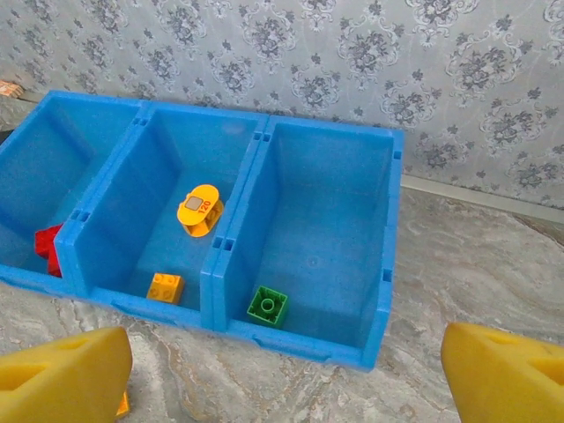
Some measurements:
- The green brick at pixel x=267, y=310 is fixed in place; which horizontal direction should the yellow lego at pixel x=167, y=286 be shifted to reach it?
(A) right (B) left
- A
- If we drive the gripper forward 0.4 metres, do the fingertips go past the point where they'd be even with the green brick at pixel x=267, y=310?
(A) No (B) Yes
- B
